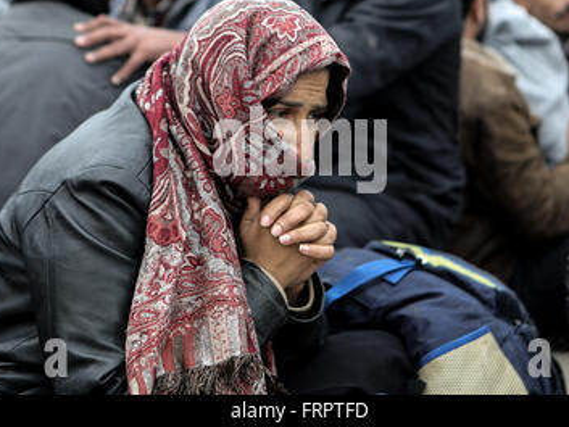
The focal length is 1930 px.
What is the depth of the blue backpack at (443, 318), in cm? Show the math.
Edge pixels: (349, 247), (559, 394)
Physical size ≈ 35.4 cm
Size in the image = √((559 - 349)² + (394 - 247)²) = 256 px
Distance from the camera = focal length × physical size / size in the image = 1930 × 35.4 / 256 = 266.9 cm
